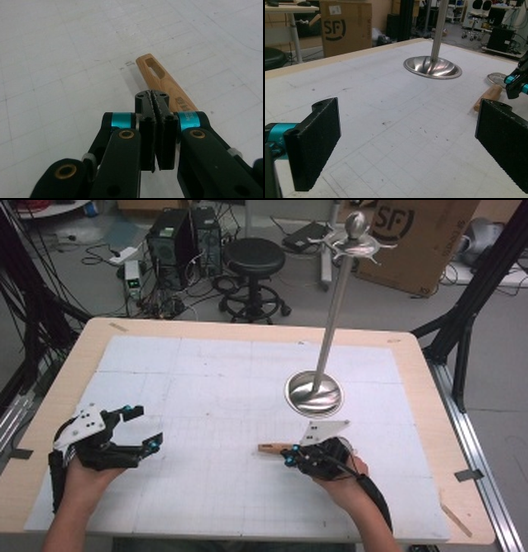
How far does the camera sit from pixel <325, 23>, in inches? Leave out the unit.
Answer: 65.9
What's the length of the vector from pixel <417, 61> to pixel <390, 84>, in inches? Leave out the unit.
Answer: 5.8
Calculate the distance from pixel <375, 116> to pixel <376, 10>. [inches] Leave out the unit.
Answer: 122.1
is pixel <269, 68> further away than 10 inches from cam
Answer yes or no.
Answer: yes
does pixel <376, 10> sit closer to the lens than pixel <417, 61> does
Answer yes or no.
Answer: no
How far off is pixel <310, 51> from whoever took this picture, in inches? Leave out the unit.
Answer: 91.1
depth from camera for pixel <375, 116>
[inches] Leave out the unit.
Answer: 10.4
